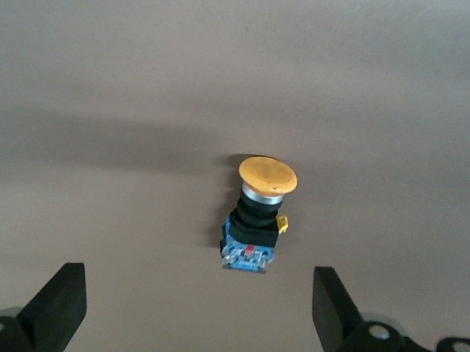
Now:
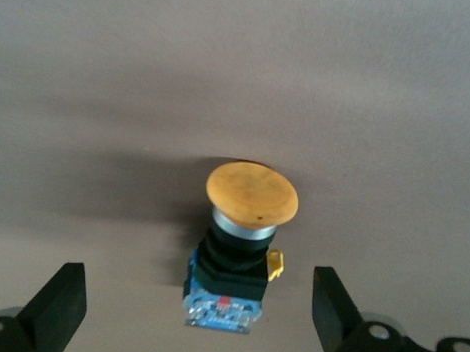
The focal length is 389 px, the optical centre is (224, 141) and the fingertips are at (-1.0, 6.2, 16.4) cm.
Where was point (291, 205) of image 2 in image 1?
[293, 182]
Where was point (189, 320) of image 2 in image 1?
[226, 264]
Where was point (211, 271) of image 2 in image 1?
[241, 227]
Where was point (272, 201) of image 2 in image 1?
[281, 178]
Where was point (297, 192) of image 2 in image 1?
[297, 174]
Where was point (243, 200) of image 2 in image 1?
[263, 178]
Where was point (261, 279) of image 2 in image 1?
[274, 232]
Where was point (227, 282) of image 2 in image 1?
[251, 234]
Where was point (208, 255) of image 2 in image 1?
[238, 217]
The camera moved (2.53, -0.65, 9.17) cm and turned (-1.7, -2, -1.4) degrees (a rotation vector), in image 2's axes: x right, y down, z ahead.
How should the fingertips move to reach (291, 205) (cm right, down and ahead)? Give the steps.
Same point in image 1: (293, 182)
Lens distortion: small
Corrected for the turn = (293, 182) rotated by (1.7, 2, 1.4) degrees = (306, 172)
Parallax in y = 172 - 205 = -33 px
Pixels from centre = 172 - 141 = 31 px
Depth = (focal length × move down - pixels from centre × move ahead) / parallax = (389 × (-0.65) - 31 × 9.17) / (-33) = (-252.85 - 284.27) / (-33) = -537.12 / (-33) = 16.3 cm
Right of the camera = (x - centre x) × depth / focal length = (291 - 224) × 16.3 / 389 = 2.8 cm
Down from the camera = (y - centre y) × depth / focal length = (205 - 141) × 16.3 / 389 = 2.7 cm
From the fingertips = (right, down, depth) - fingertips = (2.8, 2.7, 16.3) - (-1.0, 6.2, 16.4) = (3.8, -3.5, -0.1) cm
Between the fingers? no
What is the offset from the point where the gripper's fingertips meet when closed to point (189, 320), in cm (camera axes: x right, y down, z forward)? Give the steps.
Same point in image 1: (226, 264)
Lens distortion: small
Corrected for the turn = (226, 264) rotated by (1.7, 2, 1.4) degrees = (237, 252)
Parallax in y = 252 - 320 = -68 px
Pixels from centre = 252 - 141 = 111 px
Depth = (focal length × move down - pixels from centre × move ahead) / parallax = (389 × (-0.65) - 111 × 9.17) / (-68) = (-252.85 - 1017.87) / (-68) = -1270.72 / (-68) = 18.7 cm
Right of the camera = (x - centre x) × depth / focal length = (189 - 224) × 18.7 / 389 = -1.7 cm
Down from the camera = (y - centre y) × depth / focal length = (320 - 141) × 18.7 / 389 = 8.6 cm
From the fingertips = (right, down, depth) - fingertips = (-1.7, 8.6, 18.7) - (-1.0, 6.2, 16.4) = (-0.7, 2.4, 2.3) cm
Between the fingers? no
